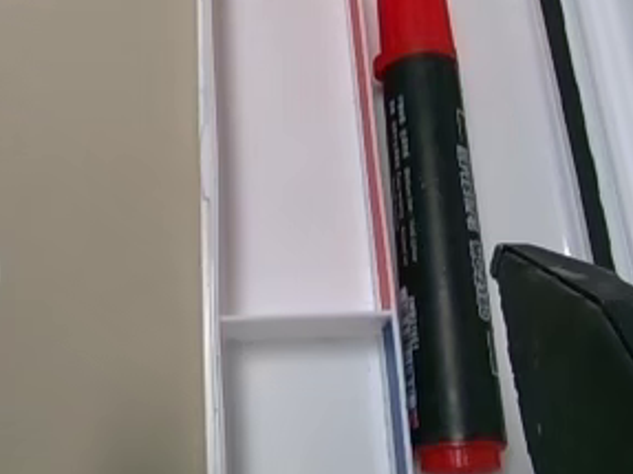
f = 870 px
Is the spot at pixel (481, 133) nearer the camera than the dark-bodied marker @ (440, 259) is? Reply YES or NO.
NO.
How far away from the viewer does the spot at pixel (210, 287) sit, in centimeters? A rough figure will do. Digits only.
19
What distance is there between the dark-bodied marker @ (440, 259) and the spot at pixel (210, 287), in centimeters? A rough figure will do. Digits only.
5
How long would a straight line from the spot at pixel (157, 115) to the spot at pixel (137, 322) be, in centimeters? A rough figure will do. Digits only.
5
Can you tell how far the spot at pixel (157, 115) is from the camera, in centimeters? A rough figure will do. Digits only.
21
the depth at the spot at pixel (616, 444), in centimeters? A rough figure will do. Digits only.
10
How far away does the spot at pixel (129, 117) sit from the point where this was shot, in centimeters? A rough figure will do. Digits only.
21
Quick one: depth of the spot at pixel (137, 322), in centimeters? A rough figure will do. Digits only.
19
